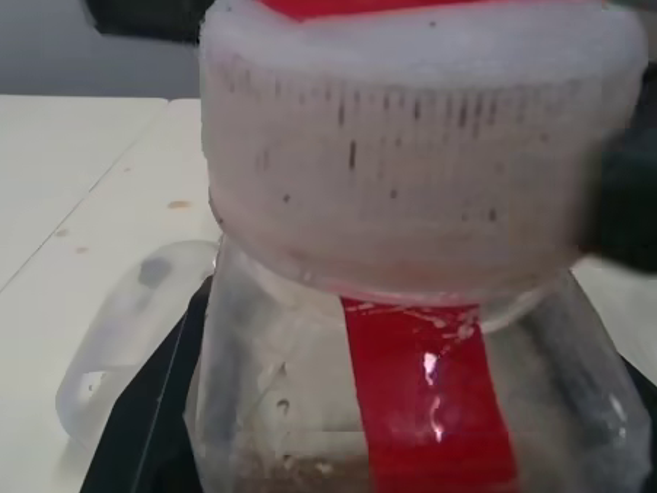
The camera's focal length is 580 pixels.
The surface at (651, 416) or the surface at (142, 133), which one's closer?
Answer:
The surface at (651, 416).
What's the distance to the surface at (131, 190) from the camera position?
Answer:
About 0.419 m.
What is the distance between the camera and the surface at (22, 342)?
Answer:
About 0.283 m.
